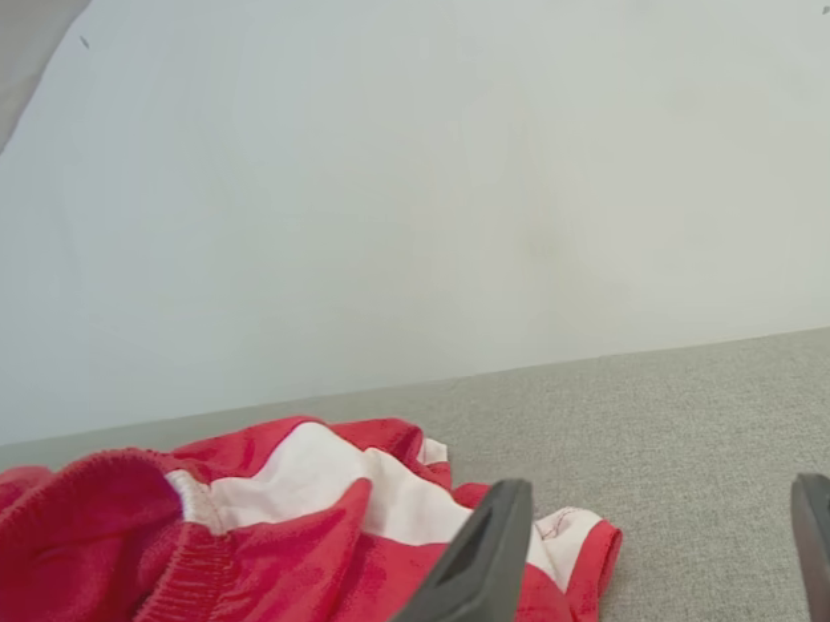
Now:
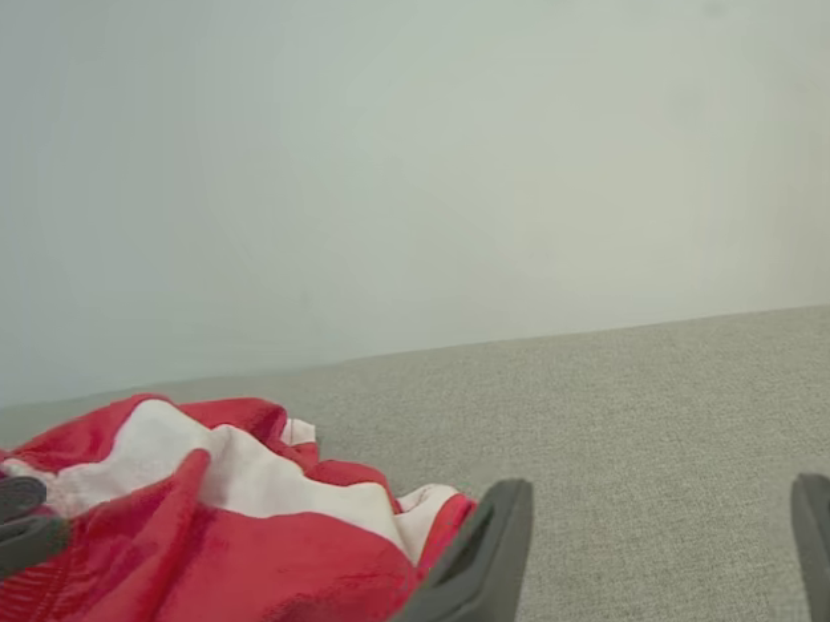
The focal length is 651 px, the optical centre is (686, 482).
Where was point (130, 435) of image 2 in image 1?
[289, 457]
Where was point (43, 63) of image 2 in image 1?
[183, 95]
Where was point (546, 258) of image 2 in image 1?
[652, 271]
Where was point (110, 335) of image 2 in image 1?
[242, 353]
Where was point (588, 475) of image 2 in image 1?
[724, 498]
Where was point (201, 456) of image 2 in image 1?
[364, 485]
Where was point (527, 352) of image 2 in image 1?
[644, 368]
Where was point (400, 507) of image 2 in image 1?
[546, 533]
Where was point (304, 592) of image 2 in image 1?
out of view
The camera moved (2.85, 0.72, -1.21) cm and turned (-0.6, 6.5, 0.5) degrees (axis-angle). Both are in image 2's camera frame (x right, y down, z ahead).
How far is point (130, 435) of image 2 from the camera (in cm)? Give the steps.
In image 1: (289, 457)
Lens distortion: too large to triangulate
Depth by eye ≈ 21.6 cm
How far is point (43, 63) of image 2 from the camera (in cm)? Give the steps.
In image 1: (183, 95)
Lens distortion: too large to triangulate
Depth by eye ≈ 45.1 cm
